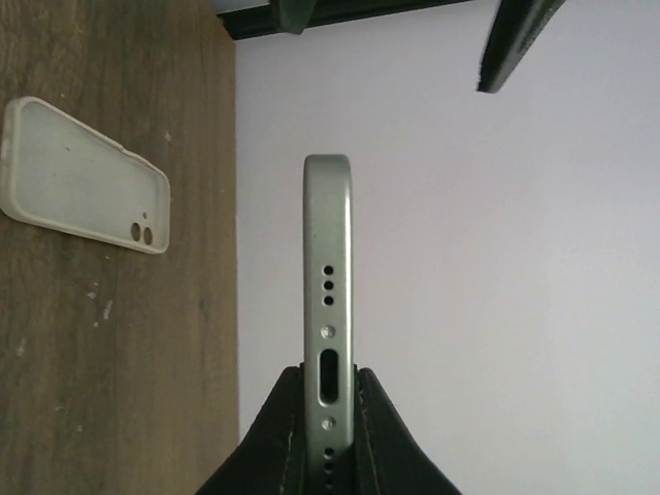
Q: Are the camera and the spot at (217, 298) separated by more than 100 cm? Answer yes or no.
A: No.
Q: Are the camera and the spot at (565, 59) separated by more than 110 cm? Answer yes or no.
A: No.
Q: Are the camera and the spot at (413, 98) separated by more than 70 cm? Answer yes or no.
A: No.
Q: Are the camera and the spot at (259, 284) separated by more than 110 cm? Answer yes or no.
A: No.
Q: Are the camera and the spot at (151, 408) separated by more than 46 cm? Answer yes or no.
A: No.
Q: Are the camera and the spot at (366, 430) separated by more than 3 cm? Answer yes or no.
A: Yes.
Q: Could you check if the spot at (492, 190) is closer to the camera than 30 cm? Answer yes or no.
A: No.
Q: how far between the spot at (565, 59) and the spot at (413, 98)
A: 20.2 cm.
